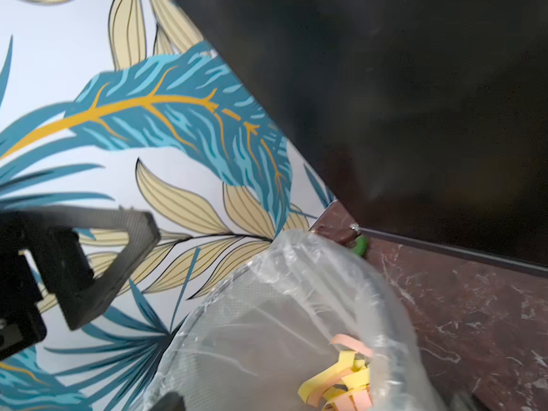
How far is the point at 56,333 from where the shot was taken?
631 millimetres

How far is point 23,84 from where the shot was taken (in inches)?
20.27

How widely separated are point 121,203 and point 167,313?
24.4cm

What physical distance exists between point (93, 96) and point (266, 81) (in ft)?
1.351

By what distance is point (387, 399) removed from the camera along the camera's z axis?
15.9cm

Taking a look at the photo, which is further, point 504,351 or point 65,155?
point 65,155

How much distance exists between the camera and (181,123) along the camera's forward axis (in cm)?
61.7

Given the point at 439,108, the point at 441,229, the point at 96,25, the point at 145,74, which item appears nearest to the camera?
the point at 439,108

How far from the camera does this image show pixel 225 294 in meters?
0.328

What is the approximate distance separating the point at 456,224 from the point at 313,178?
0.533 m

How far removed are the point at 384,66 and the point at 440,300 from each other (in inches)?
15.21

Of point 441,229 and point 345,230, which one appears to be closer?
point 441,229

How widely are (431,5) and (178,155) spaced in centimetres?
55.1

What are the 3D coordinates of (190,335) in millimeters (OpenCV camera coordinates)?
(-80, 121, 324)

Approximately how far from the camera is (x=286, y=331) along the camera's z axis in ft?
1.184

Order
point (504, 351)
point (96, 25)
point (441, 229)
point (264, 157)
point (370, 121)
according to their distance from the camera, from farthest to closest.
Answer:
point (264, 157) > point (96, 25) > point (504, 351) > point (441, 229) > point (370, 121)

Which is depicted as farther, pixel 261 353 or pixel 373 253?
pixel 373 253

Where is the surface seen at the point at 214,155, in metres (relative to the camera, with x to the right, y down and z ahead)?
(-0.111, -0.090, 0.658)

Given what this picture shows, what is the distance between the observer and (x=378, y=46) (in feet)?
0.543

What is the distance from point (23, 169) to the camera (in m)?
0.542

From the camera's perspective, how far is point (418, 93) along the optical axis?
171 mm

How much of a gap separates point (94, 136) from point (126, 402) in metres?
0.533

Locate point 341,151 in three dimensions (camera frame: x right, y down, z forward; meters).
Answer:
(0.058, -0.041, 0.265)
